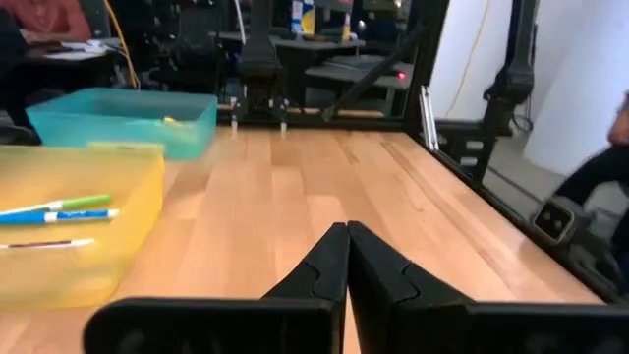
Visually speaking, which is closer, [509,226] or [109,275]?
[109,275]

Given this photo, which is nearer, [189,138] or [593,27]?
[189,138]

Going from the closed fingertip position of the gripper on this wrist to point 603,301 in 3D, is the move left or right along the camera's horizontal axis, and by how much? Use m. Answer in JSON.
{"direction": "right", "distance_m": 0.286}

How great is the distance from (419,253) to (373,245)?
1.013 ft

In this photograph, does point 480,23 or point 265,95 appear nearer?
point 265,95

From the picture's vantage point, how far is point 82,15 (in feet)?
7.326

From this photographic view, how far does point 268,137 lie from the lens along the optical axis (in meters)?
0.669

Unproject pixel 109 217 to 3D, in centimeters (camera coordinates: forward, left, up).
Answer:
(36.1, 23.8, -4.3)

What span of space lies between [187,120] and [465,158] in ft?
2.208

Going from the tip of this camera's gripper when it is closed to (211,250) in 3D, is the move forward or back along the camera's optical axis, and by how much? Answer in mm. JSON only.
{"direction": "forward", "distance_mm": 230}

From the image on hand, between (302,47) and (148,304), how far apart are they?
1182 mm

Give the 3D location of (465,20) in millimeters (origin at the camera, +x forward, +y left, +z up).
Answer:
(2853, -1339, 1446)

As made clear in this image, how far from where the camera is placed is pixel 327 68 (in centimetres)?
115.5

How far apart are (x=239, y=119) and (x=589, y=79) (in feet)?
9.027

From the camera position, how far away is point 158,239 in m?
0.346

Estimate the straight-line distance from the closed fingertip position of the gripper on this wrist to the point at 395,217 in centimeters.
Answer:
33.6

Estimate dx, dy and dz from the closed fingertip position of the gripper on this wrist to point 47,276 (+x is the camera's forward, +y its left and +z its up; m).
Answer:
(0.134, 0.219, -0.056)

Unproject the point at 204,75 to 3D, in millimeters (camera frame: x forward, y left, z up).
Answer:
(2902, 1030, 959)

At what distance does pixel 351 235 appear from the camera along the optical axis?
9.0 cm

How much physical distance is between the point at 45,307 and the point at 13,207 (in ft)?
0.645

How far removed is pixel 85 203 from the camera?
379mm

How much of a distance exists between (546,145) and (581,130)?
0.994 ft

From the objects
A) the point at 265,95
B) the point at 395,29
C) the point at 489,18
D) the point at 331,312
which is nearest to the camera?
the point at 331,312

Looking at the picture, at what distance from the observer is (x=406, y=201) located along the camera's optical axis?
475mm

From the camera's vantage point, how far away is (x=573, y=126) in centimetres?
238.3

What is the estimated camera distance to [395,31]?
3291 mm

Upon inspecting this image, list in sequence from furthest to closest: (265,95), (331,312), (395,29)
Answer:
(395,29), (265,95), (331,312)
